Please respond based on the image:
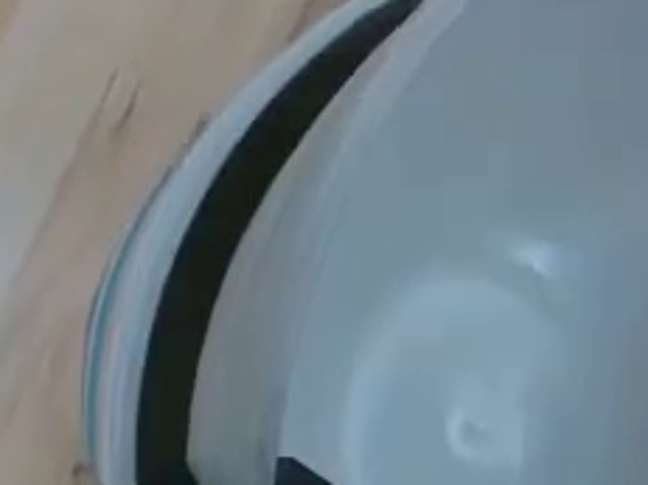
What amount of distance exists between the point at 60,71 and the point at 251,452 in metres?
0.263

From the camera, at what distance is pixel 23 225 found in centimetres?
32.6

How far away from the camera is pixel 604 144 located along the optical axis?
0.165 m

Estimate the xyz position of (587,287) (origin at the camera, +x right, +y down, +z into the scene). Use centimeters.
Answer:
(4.6, 0.9, 17.6)

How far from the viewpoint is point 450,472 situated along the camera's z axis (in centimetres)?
17.1

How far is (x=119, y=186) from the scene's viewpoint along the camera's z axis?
0.334 m

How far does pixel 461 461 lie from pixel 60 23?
0.780ft

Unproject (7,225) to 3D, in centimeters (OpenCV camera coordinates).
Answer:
(-11.7, -0.7, 32.4)

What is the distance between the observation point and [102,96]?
0.336 metres

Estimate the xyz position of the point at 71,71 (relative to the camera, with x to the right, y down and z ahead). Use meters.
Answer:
(-0.094, -0.064, 0.334)

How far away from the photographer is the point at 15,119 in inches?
12.93

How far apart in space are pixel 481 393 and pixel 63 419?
19.7 cm

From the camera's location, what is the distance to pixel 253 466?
101 mm

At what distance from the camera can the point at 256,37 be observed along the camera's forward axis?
0.351 metres

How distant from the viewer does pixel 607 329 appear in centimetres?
17.7
